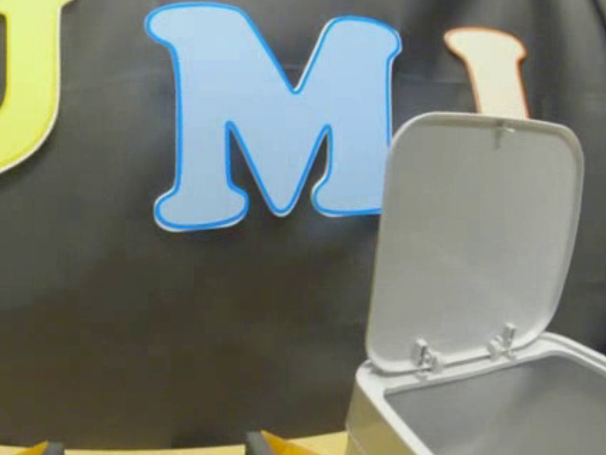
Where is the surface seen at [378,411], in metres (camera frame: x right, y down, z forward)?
(0.056, 0.130, 0.272)

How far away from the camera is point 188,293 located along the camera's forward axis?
1.910ft

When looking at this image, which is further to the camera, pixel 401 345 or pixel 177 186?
pixel 177 186

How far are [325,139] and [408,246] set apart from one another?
33.9cm

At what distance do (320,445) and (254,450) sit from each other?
0.594 metres

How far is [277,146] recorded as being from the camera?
601 mm

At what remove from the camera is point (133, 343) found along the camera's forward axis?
0.564 m

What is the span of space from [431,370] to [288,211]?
336 mm

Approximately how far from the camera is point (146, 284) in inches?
22.16

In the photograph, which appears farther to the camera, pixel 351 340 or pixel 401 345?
pixel 351 340

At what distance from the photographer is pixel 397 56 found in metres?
0.659

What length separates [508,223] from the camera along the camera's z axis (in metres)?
0.357

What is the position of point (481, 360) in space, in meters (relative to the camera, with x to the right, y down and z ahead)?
(0.165, 0.124, 0.368)

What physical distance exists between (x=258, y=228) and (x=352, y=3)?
422mm

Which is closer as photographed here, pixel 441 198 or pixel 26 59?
pixel 441 198

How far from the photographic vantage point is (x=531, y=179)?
0.355 m

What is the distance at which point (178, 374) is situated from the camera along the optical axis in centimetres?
58.9

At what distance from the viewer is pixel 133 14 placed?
0.535 metres

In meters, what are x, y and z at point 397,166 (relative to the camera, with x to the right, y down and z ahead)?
(0.066, -0.046, 0.304)

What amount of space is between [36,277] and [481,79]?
30.89 inches

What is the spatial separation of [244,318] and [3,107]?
0.465 metres
